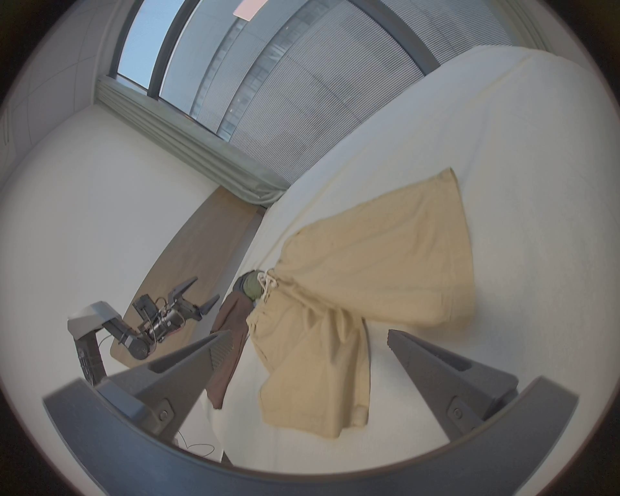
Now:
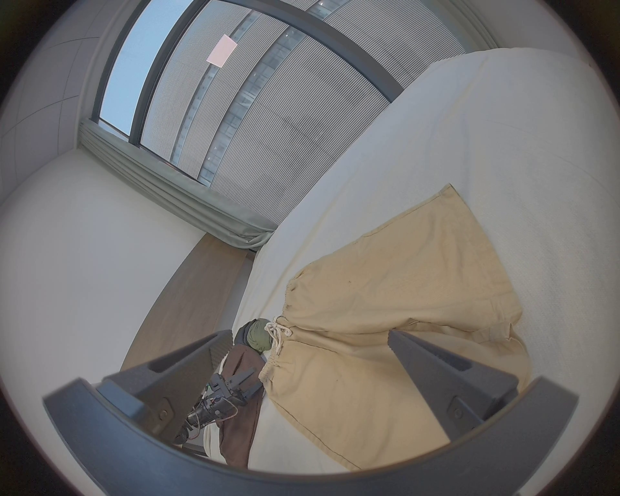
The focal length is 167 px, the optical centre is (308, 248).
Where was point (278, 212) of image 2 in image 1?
[294, 171]
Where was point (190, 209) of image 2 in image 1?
[205, 161]
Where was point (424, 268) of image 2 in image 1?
[400, 245]
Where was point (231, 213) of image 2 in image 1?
[246, 168]
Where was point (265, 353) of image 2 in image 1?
[257, 300]
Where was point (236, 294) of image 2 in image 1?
[243, 247]
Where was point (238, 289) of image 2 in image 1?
[244, 242]
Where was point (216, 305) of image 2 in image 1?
[222, 254]
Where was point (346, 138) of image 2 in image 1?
[372, 104]
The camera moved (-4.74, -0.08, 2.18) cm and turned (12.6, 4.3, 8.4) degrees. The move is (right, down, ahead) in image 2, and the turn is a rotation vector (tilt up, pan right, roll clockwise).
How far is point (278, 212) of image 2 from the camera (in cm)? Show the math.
Same point in image 1: (294, 171)
Lens distortion: small
Without the rotation = (294, 171) rotated by (-12.6, -4.3, -8.4) degrees = (275, 215)
Parallax in x = 275 - 278 = -3 px, too small to triangulate
Estimated depth ~ 136.1 cm
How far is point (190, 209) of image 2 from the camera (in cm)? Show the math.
Same point in image 1: (205, 161)
Lens distortion: too large to triangulate
Estimated depth ~ 110.2 cm
